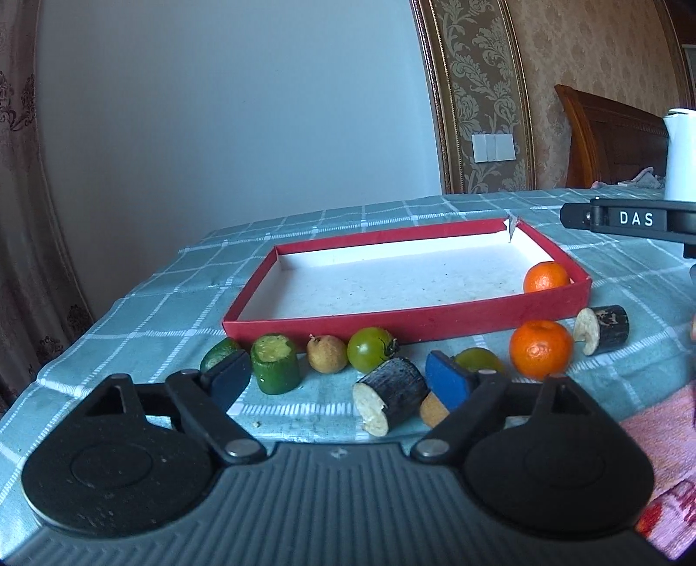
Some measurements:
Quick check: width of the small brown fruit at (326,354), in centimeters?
approx. 2.8 centimeters
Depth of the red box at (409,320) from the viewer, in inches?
approx. 9.0 inches
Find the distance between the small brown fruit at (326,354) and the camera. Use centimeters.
approx. 21.9 centimeters
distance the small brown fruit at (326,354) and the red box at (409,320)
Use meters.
approx. 0.064 meters
